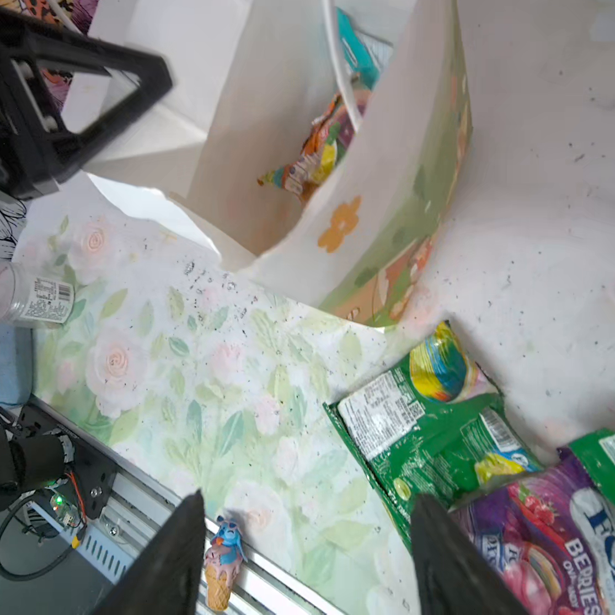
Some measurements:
Considering only down and up in the image, which one backs the gripper off from the packet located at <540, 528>?
Answer: up
what move in the camera's directions, left/right, up/down and forward/back, gets the green snack located at <426, 434> to where the packet located at <540, 528> is?
Answer: right: 7.5 centimeters, then down: 5.5 centimeters, then back: 3.2 centimeters
